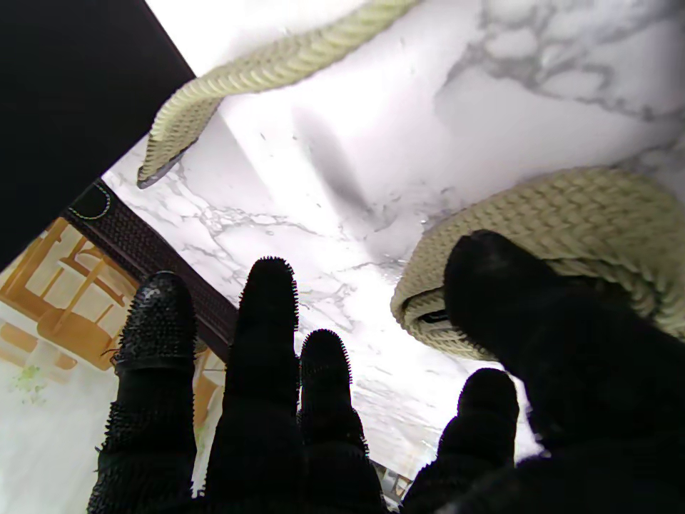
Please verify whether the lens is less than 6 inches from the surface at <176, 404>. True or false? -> True
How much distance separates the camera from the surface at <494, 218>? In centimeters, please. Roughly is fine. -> It's 13 centimeters away.
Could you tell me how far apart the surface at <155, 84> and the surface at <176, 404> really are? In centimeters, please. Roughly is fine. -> Just about 12 centimeters.
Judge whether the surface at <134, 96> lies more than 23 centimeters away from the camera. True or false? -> False
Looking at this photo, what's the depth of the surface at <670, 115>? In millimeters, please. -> About 94 millimeters.
